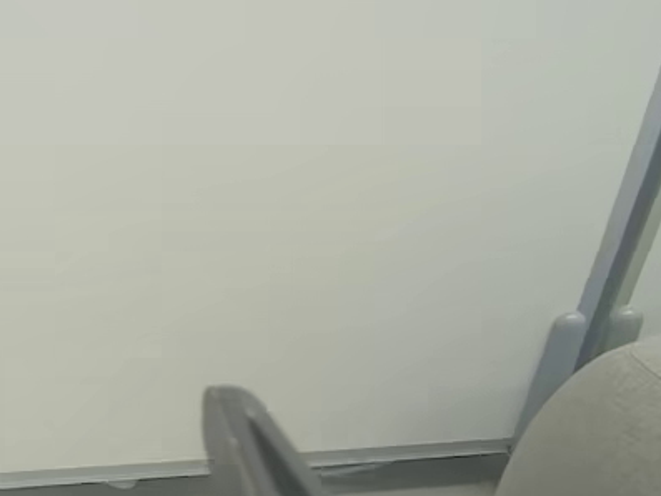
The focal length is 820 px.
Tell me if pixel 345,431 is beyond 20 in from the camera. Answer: yep
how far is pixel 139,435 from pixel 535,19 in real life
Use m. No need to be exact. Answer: The distance is about 0.53 m.
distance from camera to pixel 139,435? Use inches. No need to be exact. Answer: The camera is 32 in from pixel 139,435.
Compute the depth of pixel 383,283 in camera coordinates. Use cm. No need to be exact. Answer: 87 cm or so.
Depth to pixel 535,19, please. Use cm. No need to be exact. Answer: The camera is 82 cm from pixel 535,19.
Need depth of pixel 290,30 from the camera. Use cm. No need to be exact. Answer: Around 71 cm.
